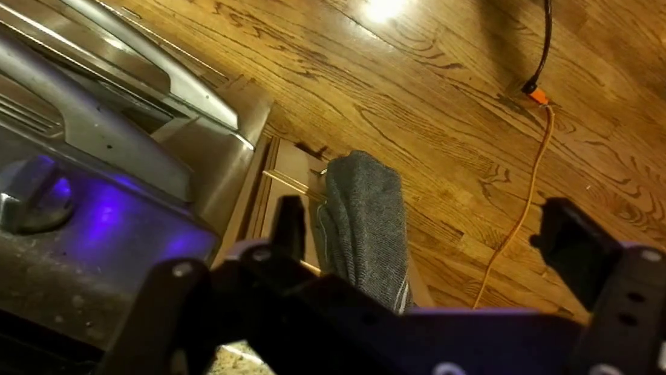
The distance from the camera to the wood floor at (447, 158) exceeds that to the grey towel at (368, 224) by 67 cm.
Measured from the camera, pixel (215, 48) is 114 cm away.
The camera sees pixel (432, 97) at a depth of 123 cm.
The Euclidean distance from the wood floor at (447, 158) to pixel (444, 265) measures 35 cm.
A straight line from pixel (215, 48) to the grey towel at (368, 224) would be 76 cm long.
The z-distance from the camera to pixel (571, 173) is 133 cm.
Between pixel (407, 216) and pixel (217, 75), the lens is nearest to pixel (217, 75).
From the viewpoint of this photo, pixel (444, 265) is 141 cm away.
